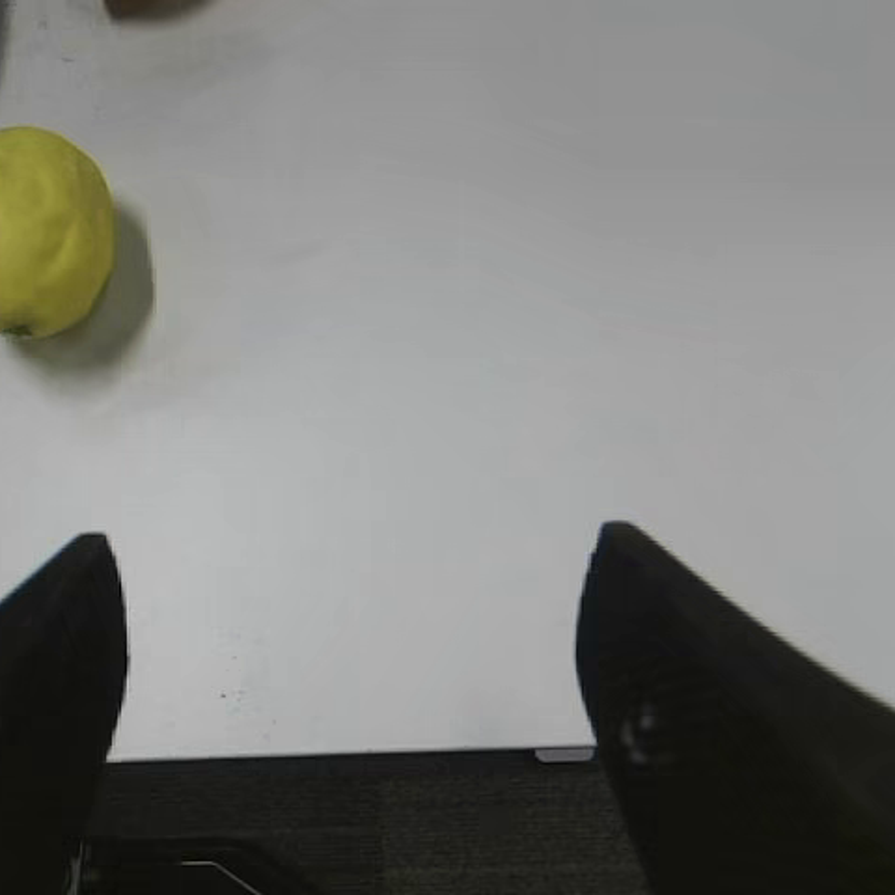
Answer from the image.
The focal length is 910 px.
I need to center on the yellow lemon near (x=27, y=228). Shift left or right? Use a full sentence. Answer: To bring the tool in line with the yellow lemon near (x=27, y=228), nudge it left.
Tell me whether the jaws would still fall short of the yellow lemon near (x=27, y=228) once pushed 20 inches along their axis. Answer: Nope.
